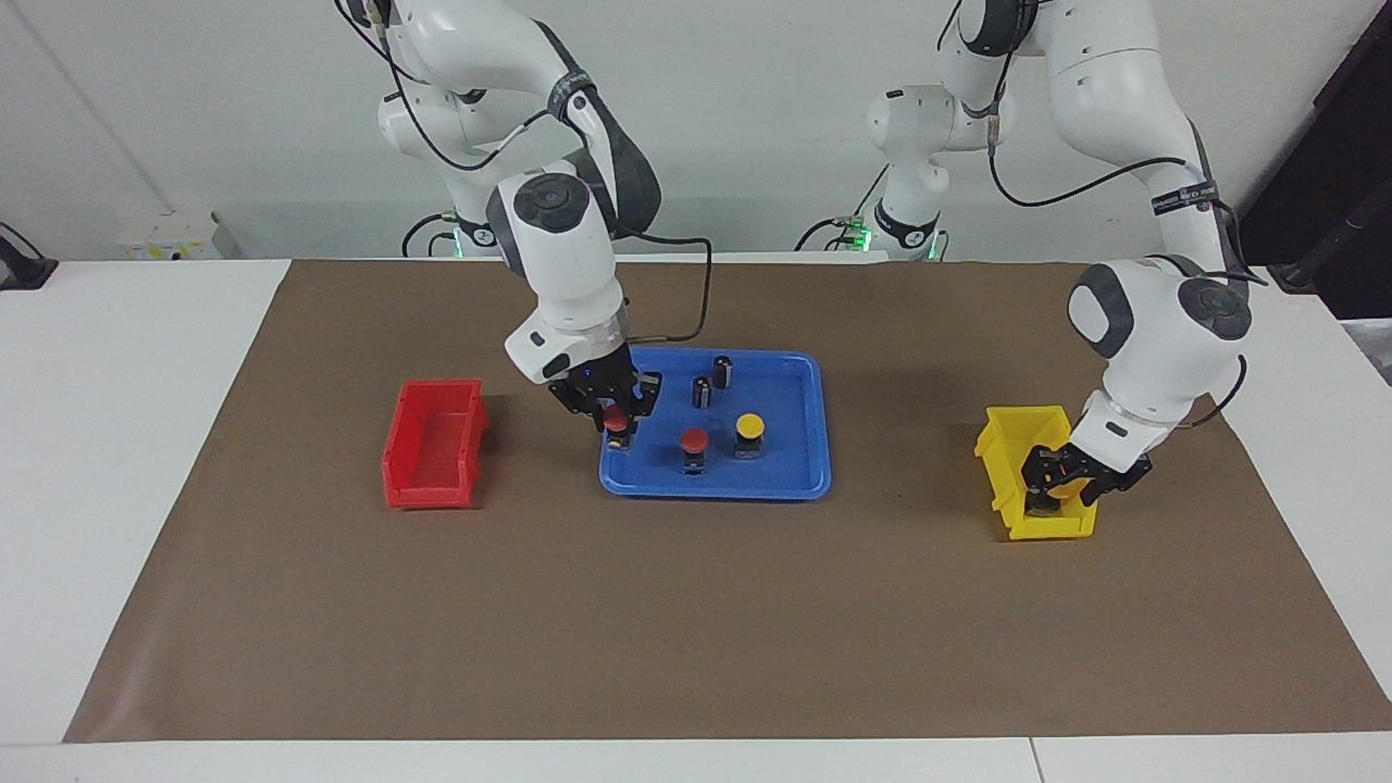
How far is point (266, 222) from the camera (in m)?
1.902
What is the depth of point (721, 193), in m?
1.899
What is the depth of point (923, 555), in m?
0.920
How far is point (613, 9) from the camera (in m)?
1.476
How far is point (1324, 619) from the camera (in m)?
0.884
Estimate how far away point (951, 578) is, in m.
0.900
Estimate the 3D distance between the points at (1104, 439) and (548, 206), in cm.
61.5
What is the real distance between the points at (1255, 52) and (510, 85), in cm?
183.8
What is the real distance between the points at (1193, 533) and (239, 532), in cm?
133.5
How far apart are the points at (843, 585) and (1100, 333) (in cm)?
43.8
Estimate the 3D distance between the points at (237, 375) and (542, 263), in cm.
75.8
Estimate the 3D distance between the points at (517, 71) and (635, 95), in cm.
99.0
